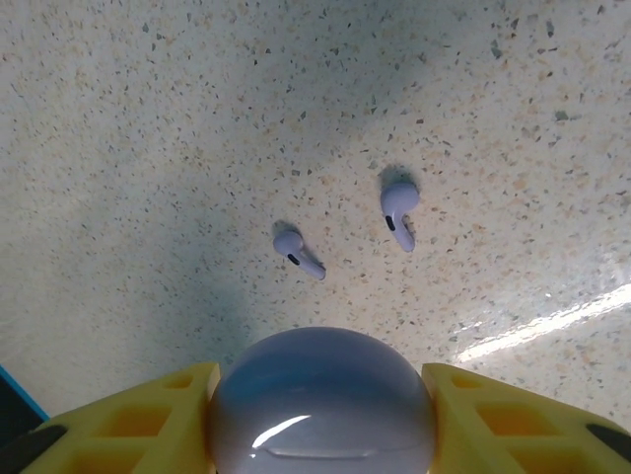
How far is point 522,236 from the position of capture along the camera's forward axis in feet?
0.51

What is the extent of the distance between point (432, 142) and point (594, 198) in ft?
0.20

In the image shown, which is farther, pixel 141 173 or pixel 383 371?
pixel 141 173

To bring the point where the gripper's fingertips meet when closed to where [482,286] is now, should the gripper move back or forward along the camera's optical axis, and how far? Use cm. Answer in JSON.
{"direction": "forward", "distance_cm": 7.9}

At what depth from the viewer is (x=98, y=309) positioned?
1.139 feet

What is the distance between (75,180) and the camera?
27.7 centimetres

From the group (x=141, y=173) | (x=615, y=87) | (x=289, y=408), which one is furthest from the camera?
(x=141, y=173)

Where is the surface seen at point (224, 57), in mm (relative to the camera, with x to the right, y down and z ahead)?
(-44, -86, 180)

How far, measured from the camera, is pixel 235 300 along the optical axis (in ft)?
0.83

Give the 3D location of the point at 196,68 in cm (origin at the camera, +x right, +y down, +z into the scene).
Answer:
(-5.9, -8.5, 19.0)

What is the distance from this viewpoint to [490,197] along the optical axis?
0.506ft

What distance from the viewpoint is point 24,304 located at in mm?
421

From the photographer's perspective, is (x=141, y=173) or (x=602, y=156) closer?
(x=602, y=156)

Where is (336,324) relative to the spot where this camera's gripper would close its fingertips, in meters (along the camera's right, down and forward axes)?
(0.010, 0.013, 0.129)

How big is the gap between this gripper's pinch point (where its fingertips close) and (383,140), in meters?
0.11

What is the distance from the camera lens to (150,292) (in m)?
0.30

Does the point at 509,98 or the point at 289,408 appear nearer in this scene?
the point at 289,408

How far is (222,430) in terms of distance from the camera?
75 mm

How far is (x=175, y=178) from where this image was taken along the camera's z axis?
0.755 ft

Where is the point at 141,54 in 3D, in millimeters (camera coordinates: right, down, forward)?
(-92, -98, 201)

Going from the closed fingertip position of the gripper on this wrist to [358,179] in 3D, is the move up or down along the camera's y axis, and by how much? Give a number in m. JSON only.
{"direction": "up", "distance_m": 0.063}

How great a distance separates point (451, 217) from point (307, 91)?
0.273ft

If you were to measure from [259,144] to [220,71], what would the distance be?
3.9cm

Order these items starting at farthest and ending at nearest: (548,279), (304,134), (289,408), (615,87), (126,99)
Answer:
(126,99) > (304,134) > (548,279) > (615,87) > (289,408)

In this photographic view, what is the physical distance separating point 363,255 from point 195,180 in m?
0.11

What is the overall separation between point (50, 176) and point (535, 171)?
319mm

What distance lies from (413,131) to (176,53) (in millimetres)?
125
